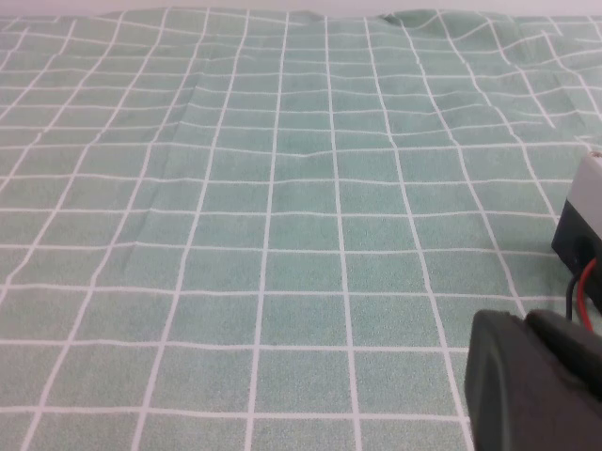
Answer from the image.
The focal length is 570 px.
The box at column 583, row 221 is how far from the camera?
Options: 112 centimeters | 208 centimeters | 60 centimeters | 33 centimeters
33 centimeters

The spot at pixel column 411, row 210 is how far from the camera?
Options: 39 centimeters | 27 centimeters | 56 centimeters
39 centimeters

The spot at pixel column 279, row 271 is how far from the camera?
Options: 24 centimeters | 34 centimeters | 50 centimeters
34 centimeters

